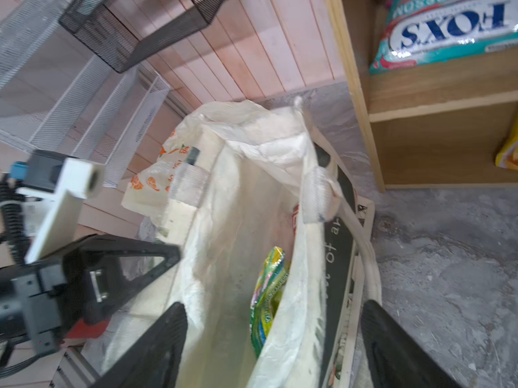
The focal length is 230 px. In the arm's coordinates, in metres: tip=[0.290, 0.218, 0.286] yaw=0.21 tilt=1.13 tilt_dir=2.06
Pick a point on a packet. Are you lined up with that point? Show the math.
Packet: pixel (445, 22)
Going straight down, the gripper lands at: (377, 333)
Offset right in the image ~ 0.142 m
Offset up in the image ~ 0.211 m
Image right, in the arm's axes = (cos(yaw), sin(yaw)) = (cos(0.21), sin(0.21)) = (0.978, 0.208)
Image up, in the arm's axes = (-sin(yaw), cos(yaw)) = (-0.208, 0.978)
Move = offset right * image right + offset up * image up = 0.142 * (0.978, 0.208) + 0.211 * (-0.208, 0.978) = (0.095, 0.236) m
Goal = tip + move = (0.290, 0.218) + (0.095, 0.236) = (0.385, 0.454) m
Distance to move = sqrt(0.095**2 + 0.236**2) = 0.254 m
Lined up (within 0.02 m)? 0.254 >= 0.02, so no
